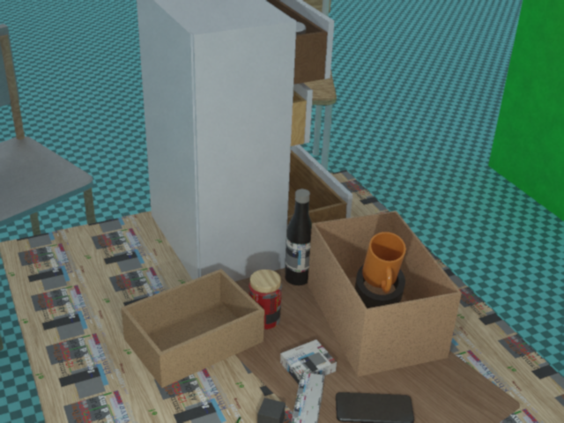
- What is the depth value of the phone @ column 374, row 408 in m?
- I'd estimate 1.43 m.
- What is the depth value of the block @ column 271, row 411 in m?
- I'd estimate 1.37 m.
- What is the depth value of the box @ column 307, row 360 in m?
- I'd estimate 1.51 m.
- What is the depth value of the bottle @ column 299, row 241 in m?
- I'd estimate 1.68 m.
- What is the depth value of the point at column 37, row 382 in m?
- I'd estimate 1.47 m.
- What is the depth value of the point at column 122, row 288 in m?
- I'd estimate 1.72 m.
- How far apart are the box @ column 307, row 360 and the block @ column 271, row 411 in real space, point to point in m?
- Just about 0.16 m.
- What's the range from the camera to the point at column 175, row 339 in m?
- It's roughly 1.58 m from the lens.
